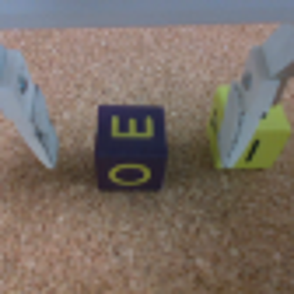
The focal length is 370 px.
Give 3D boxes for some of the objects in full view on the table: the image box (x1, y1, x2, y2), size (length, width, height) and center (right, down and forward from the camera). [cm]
purple letter cube: [94, 105, 168, 189]; [3.5, 3.4, 3.4]; [-0.9, 0.2, 19.7] cm

